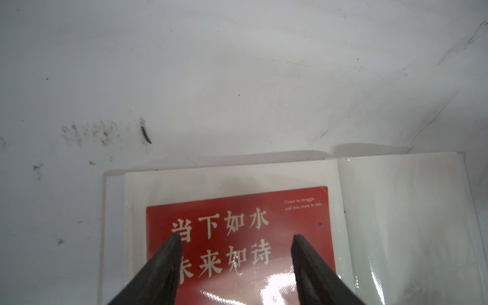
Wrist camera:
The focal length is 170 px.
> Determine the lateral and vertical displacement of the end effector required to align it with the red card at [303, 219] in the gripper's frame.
Shift 50mm right and 23mm down.
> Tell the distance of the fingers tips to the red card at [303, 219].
My estimate: 67mm.
